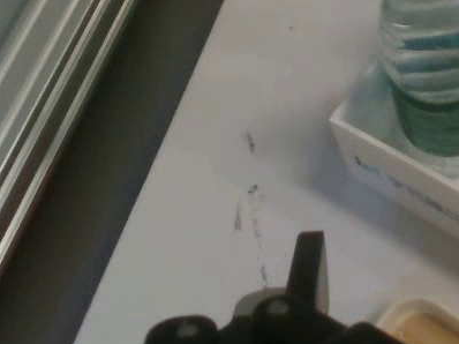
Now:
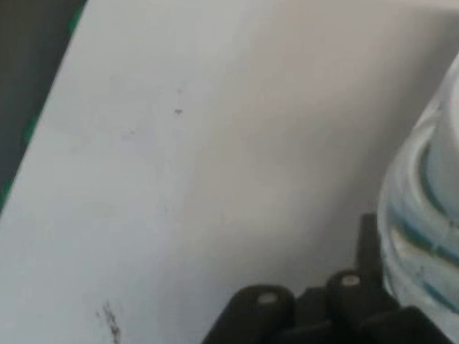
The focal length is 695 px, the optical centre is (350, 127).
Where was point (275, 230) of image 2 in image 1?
[345, 93]
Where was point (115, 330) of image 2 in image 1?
[250, 145]
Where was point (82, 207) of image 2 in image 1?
[232, 81]
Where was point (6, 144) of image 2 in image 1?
[172, 109]
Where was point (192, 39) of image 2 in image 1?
out of view
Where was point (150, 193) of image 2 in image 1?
[271, 73]
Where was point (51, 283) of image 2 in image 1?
[214, 121]
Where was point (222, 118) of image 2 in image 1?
[315, 31]
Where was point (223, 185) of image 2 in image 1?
[314, 68]
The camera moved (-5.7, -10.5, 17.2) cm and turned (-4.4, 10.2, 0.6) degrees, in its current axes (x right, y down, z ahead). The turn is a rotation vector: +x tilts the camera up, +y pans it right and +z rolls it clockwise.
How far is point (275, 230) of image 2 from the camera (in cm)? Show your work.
In image 1: (345, 93)
Lens distortion: small
Corrected for the turn = (345, 93) rotated by (4.4, -10.2, -0.6) degrees = (219, 39)
Disparity in y = 39 - 230 = -191 px
Pixels from centre = 39 - 127 = -88 px
Depth = (focal length · move down - pixels from centre · move ahead) / disparity = (695 · (-10.5) - (-88) · 17.2) / (-191) = (-7297.5 - (-1513.6)) / (-191) = -5783.9 / (-191) = 30.3 cm
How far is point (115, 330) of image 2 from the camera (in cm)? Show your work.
In image 1: (250, 145)
Lens distortion: small
Corrected for the turn = (250, 145) rotated by (4.4, -10.2, -0.6) degrees = (119, 93)
Disparity in y = 93 - 330 = -237 px
Pixels from centre = 93 - 127 = -34 px
Depth = (focal length · move down - pixels from centre · move ahead) / disparity = (695 · (-10.5) - (-34) · 17.2) / (-237) = (-7297.5 - (-584.8)) / (-237) = -6712.7 / (-237) = 28.3 cm
